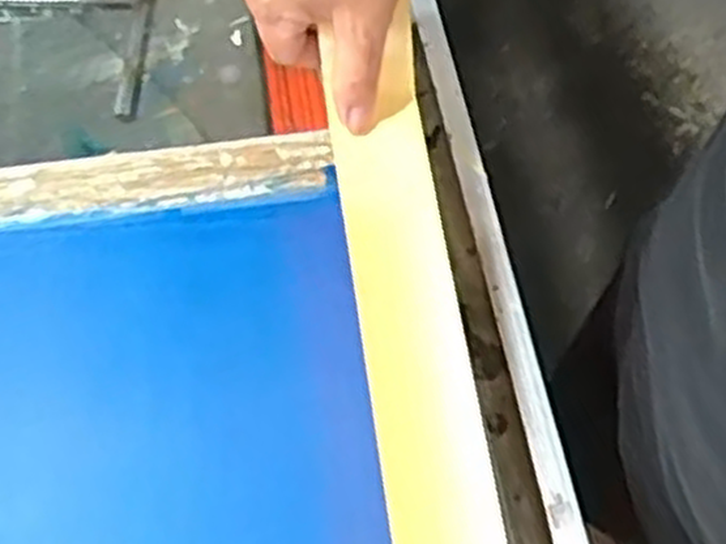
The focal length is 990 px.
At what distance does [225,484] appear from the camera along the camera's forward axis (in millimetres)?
464

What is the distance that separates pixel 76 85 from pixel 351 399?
301 mm

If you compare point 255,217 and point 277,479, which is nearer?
point 277,479

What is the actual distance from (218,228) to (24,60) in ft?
0.718

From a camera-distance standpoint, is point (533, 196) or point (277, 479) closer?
point (277, 479)

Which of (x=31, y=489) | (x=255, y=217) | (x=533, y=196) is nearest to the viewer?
(x=31, y=489)

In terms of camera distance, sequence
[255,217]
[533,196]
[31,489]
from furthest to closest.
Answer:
[533,196] → [255,217] → [31,489]

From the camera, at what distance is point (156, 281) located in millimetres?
516

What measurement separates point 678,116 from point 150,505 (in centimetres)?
141.4

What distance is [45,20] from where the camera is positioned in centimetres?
66.5

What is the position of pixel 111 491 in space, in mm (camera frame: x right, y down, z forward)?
(-110, 94, 464)

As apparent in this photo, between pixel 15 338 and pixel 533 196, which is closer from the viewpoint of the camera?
pixel 15 338

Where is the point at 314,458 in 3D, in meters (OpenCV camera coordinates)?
(-0.021, 0.083, 0.467)

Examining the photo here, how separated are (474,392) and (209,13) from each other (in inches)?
12.56

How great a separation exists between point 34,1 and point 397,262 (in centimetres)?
31.8

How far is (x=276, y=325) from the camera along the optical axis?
1.645ft

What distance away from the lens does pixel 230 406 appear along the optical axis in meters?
0.482

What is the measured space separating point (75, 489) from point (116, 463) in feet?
0.065

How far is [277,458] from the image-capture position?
469 millimetres

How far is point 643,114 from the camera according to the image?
166.9 cm

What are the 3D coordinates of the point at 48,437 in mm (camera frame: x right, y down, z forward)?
(-141, 73, 475)

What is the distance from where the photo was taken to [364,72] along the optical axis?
19.49 inches

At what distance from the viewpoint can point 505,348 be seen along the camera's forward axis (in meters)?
0.528
